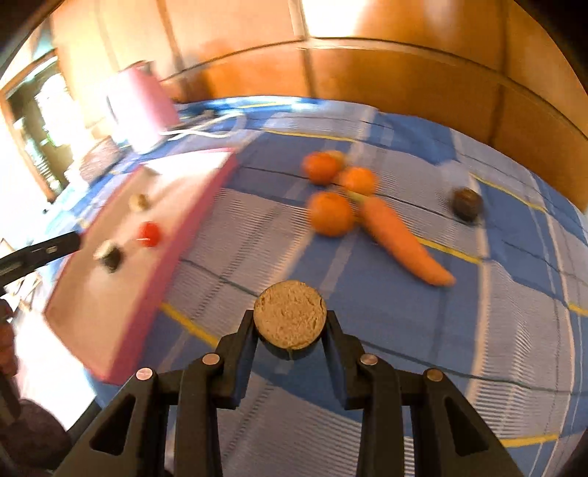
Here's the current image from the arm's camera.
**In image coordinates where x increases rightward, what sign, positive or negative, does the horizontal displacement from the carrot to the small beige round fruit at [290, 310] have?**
Negative

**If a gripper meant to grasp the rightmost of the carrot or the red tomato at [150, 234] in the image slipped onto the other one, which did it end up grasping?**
The red tomato

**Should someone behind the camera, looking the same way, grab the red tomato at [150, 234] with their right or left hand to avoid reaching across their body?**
Left

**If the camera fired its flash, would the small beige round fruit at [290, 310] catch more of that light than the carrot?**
Yes

